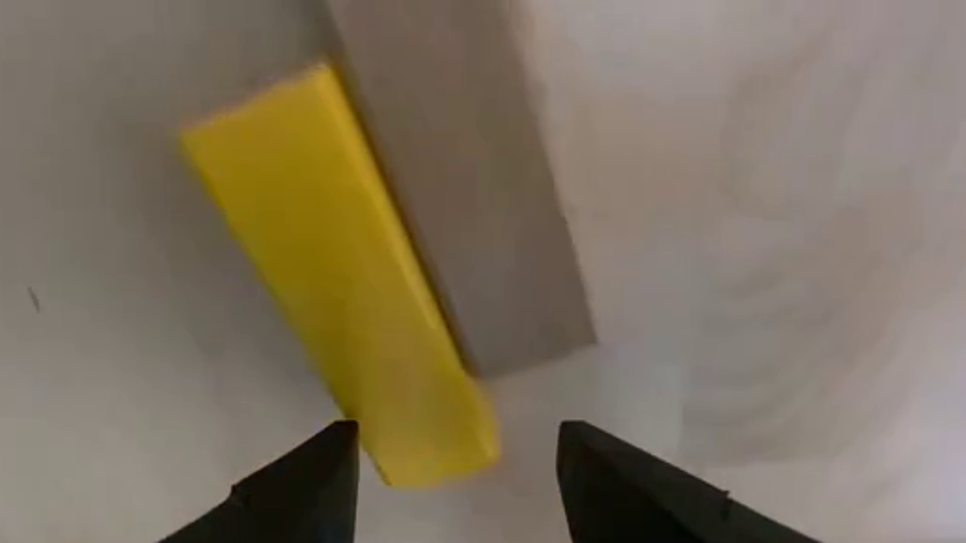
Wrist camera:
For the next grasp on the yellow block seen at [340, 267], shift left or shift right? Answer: Left
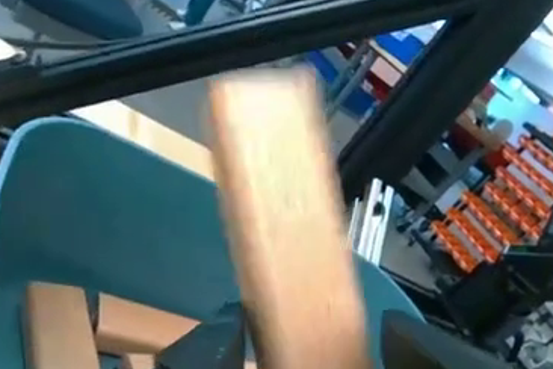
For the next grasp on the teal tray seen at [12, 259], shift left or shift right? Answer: Left
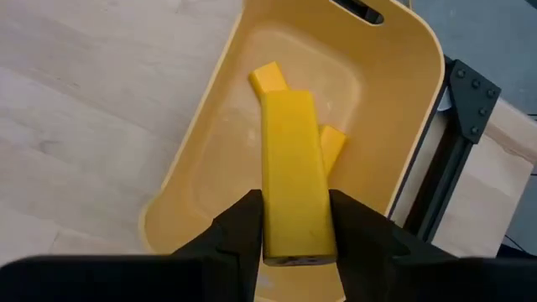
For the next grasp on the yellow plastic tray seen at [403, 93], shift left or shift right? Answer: Right
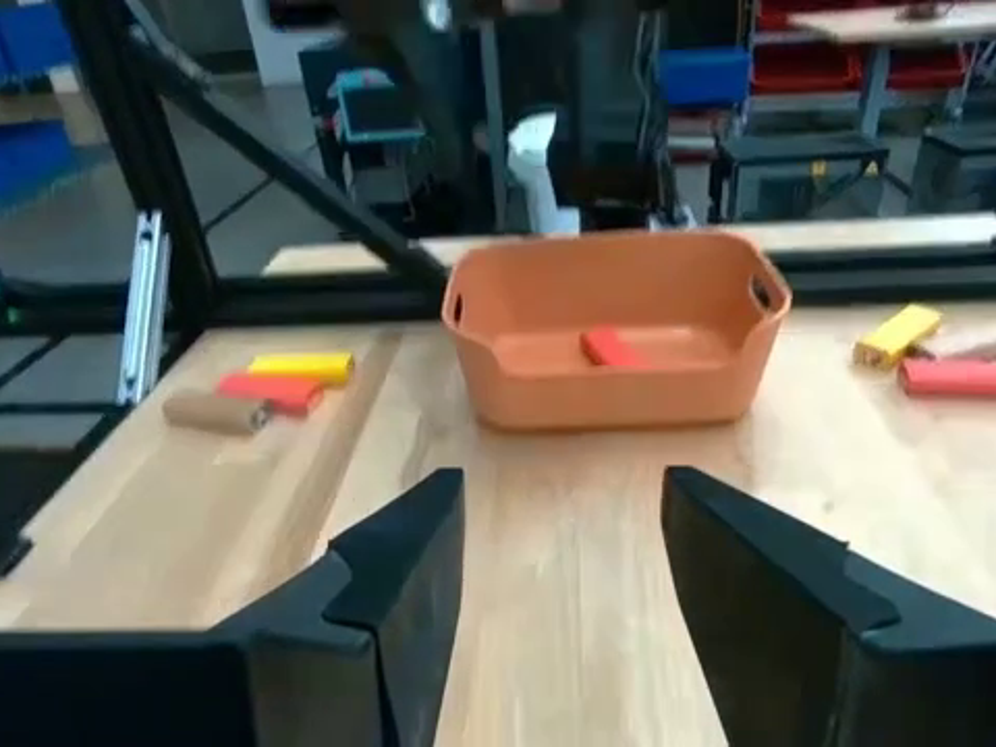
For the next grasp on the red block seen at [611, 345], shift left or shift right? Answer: Right
